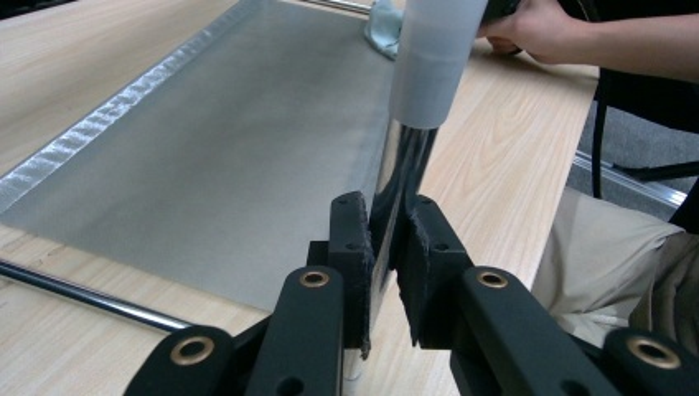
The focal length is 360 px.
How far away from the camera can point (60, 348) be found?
19.0 centimetres

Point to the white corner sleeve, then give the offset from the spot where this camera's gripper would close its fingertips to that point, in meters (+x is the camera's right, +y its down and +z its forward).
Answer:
[432,58], offset (0.006, -0.033, -0.048)

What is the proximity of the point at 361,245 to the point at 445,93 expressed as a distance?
0.119 feet

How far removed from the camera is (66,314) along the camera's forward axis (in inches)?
7.94

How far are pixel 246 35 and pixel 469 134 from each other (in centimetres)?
29.2

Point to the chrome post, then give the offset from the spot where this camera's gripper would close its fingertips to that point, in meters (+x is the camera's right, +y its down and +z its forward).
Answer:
[404, 177], offset (0.003, -0.012, -0.030)

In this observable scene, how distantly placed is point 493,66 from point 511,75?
0.03 m

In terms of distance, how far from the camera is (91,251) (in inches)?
9.01

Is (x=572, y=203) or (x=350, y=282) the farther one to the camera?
(x=572, y=203)

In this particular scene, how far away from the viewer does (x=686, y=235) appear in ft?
1.27

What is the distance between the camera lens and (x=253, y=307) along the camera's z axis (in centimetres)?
21.6

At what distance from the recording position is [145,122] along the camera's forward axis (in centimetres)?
31.5

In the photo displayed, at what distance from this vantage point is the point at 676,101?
1181 millimetres

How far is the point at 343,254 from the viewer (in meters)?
0.08

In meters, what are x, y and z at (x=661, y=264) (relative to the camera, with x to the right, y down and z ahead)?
(0.306, 0.065, 0.348)

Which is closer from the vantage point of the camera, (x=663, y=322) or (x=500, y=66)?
(x=663, y=322)

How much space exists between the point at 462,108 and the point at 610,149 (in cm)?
139.1

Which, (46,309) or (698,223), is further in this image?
(698,223)

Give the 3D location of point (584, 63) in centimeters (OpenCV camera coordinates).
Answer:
(26.5, -15.2, 40.0)
